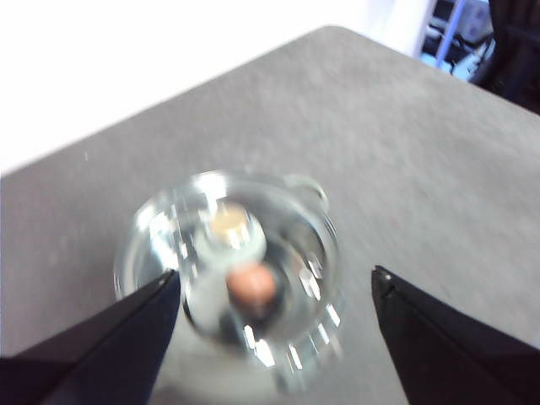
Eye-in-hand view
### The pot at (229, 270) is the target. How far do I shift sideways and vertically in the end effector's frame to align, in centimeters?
4.5 centimeters left, 11.8 centimeters down

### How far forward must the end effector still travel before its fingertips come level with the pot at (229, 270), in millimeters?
208 millimeters

